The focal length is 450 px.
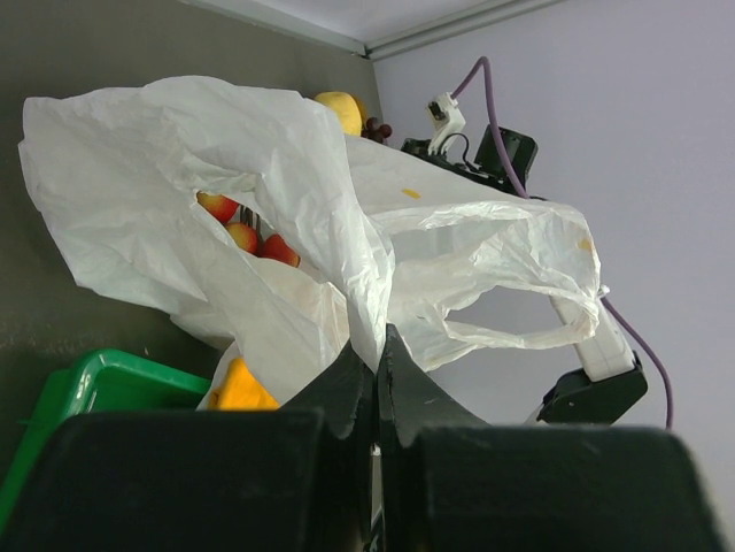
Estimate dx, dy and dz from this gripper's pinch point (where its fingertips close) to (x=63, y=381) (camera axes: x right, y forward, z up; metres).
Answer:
(-0.192, 0.125, -0.045)

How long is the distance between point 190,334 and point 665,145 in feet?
2.41

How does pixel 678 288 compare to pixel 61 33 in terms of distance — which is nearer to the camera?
pixel 61 33

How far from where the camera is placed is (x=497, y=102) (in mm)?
781

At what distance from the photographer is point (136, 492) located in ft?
0.10

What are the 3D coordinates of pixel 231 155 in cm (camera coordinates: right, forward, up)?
(-4.5, 14.2, 3.8)

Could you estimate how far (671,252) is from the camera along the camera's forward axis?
727mm

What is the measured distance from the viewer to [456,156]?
2.705ft

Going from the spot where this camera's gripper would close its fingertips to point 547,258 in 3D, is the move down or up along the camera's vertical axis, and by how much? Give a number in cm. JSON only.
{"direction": "up", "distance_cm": 3.3}

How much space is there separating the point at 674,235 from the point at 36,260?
0.83 m

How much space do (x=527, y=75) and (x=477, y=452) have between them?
0.84 m

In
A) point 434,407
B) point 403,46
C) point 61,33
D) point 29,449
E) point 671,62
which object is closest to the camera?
point 434,407

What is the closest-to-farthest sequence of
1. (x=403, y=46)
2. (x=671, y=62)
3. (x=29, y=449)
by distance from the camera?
(x=29, y=449)
(x=671, y=62)
(x=403, y=46)

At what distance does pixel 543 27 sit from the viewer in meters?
0.72

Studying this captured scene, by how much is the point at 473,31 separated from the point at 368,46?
7.57 inches

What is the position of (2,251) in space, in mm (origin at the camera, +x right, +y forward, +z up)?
(-238, 285, 16)

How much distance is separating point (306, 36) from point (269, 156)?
1.940 feet

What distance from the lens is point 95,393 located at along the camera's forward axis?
12.91 inches

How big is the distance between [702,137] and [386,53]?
0.54 meters

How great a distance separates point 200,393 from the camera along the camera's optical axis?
346 millimetres

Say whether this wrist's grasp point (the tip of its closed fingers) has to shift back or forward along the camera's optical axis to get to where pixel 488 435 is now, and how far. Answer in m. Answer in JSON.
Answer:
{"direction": "back", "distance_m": 0.116}

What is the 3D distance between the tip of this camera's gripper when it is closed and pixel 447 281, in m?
0.21

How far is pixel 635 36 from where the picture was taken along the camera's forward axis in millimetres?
676

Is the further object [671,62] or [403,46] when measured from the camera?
[403,46]

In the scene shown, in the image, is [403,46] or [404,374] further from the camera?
[403,46]

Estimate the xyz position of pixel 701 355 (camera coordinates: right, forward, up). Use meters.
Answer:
(0.552, 0.746, -0.133)

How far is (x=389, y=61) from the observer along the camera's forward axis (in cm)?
83.9
